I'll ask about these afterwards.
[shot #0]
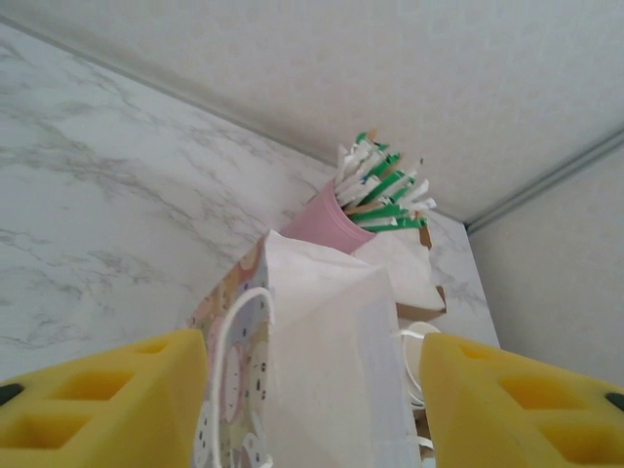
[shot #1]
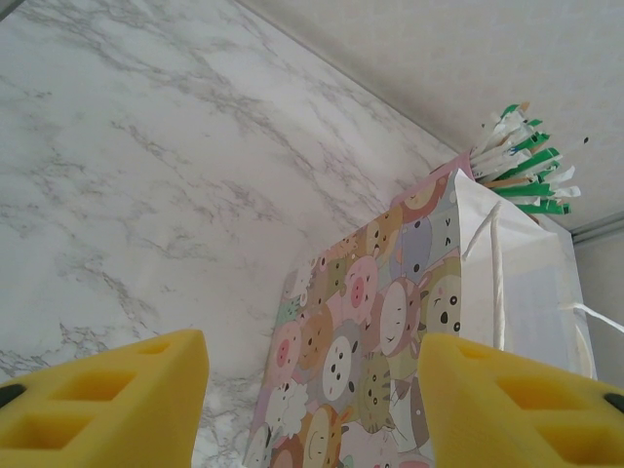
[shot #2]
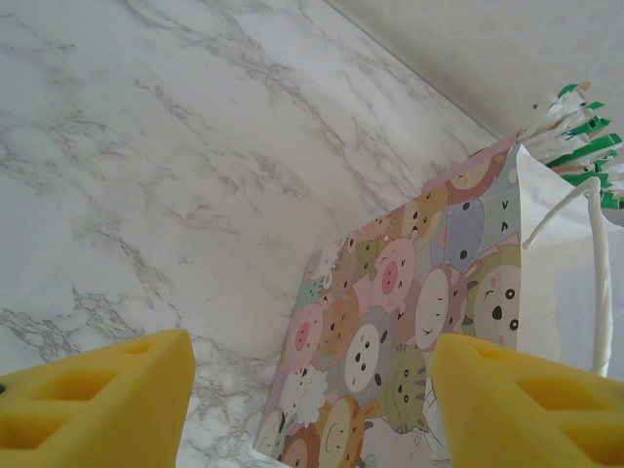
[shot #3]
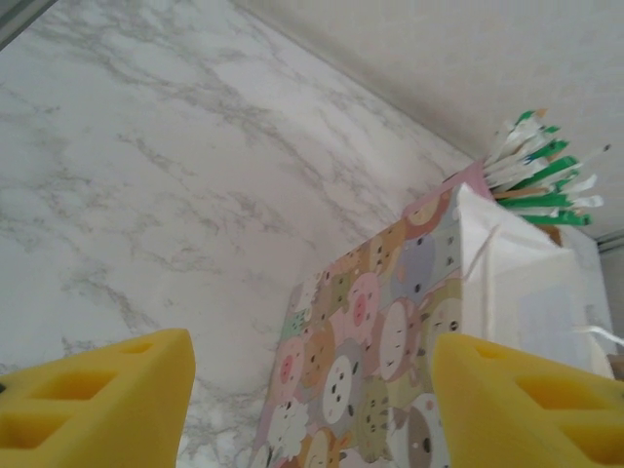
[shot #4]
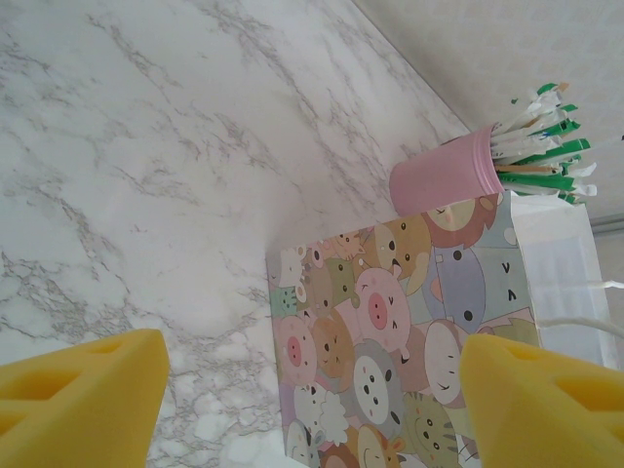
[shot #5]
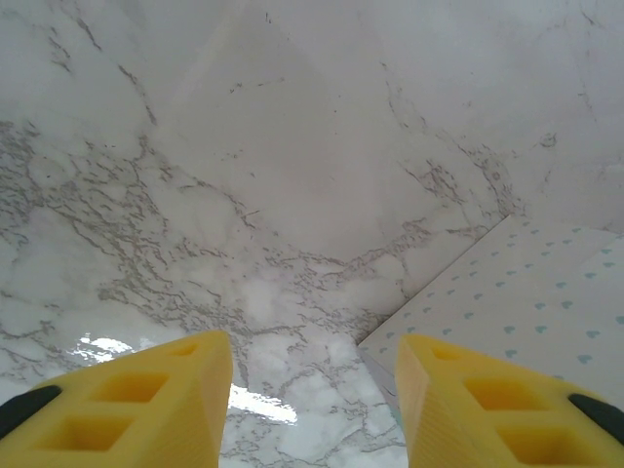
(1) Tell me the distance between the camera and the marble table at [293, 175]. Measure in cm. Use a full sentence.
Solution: Looking through the camera, the marble table at [293, 175] is about 15 centimetres away.
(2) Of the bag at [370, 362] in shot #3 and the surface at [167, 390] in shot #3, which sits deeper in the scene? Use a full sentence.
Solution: Between the bag at [370, 362] in shot #3 and the surface at [167, 390] in shot #3, the more distant from the lens is the bag at [370, 362] in shot #3.
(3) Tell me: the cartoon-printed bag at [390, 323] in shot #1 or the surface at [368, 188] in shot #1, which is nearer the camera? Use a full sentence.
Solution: Of the cartoon-printed bag at [390, 323] in shot #1 and the surface at [368, 188] in shot #1, the camera is closer to the cartoon-printed bag at [390, 323] in shot #1.
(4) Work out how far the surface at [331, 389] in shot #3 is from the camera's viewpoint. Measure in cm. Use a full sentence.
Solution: The scene depth at the surface at [331, 389] in shot #3 is 30 centimetres.
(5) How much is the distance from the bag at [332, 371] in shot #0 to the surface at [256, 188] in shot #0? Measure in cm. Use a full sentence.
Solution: Taking depth into account, the bag at [332, 371] in shot #0 and the surface at [256, 188] in shot #0 are 39 centimetres apart.
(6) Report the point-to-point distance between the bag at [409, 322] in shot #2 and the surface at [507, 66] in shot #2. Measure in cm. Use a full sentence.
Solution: A straight line from the bag at [409, 322] in shot #2 to the surface at [507, 66] in shot #2 would be 59 centimetres long.
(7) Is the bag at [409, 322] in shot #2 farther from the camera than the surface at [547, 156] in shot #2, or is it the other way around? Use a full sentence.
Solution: Comparing the bag at [409, 322] in shot #2 with the surface at [547, 156] in shot #2, the object at greater depth is the surface at [547, 156] in shot #2.
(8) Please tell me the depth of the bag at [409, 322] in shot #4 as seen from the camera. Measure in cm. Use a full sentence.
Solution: The bag at [409, 322] in shot #4 appears at a camera distance of 26 centimetres.
